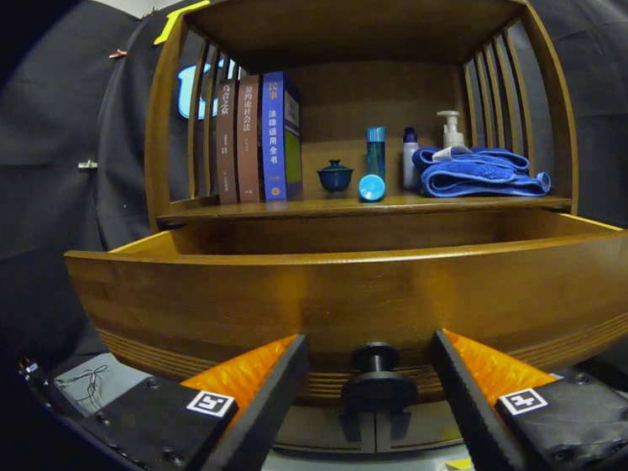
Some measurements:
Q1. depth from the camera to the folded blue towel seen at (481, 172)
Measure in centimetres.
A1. 29.6

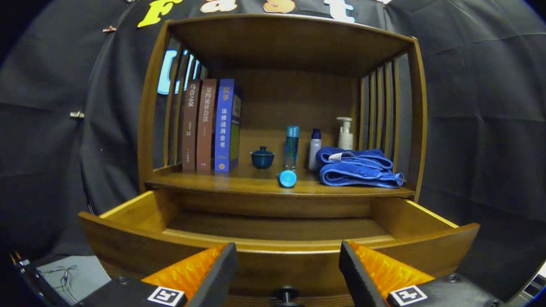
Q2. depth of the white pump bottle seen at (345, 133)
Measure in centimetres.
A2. 60.4

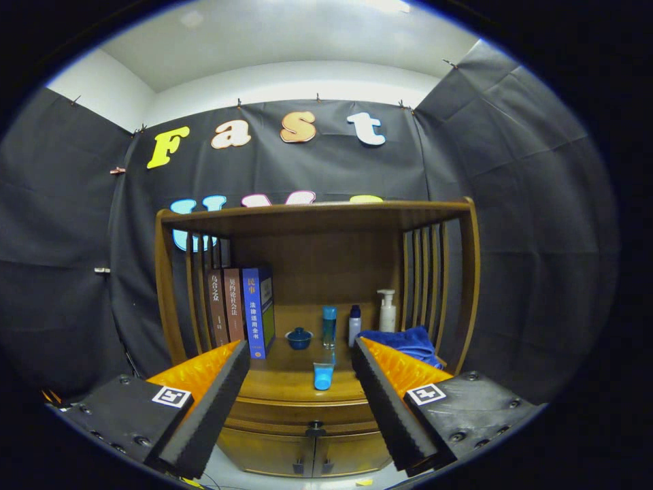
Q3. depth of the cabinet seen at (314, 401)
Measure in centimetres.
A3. 30.8

